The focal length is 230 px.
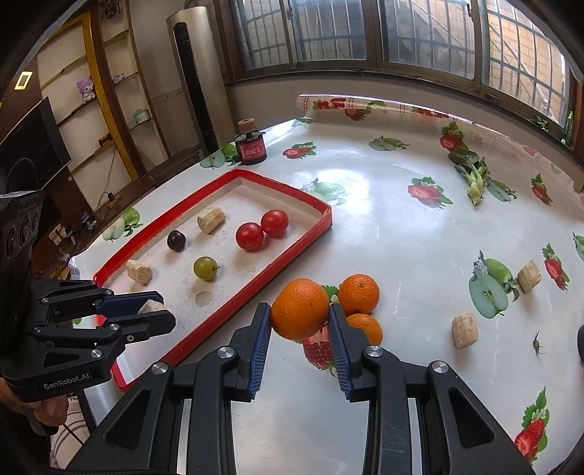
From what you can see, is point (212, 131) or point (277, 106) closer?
point (277, 106)

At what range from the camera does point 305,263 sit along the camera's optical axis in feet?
0.783

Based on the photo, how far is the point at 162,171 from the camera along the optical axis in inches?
52.08

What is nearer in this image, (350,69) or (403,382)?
(403,382)

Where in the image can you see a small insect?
(537, 345)

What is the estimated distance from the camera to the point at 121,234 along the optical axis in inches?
12.79

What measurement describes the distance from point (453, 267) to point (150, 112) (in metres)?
2.179

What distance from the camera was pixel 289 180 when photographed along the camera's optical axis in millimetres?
359

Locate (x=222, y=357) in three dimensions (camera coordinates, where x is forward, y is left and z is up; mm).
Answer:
(74, 28, -40)

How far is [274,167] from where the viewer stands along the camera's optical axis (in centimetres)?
39.8

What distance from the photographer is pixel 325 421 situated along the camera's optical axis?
135 mm

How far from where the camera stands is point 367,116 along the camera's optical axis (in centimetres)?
49.0

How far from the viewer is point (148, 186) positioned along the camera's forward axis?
4.783 feet

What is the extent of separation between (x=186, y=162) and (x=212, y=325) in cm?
157.9

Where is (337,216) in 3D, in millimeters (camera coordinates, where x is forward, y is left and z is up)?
(282, -51, 45)

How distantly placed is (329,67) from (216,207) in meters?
1.455

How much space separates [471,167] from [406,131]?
203mm

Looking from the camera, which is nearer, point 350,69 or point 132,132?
point 350,69
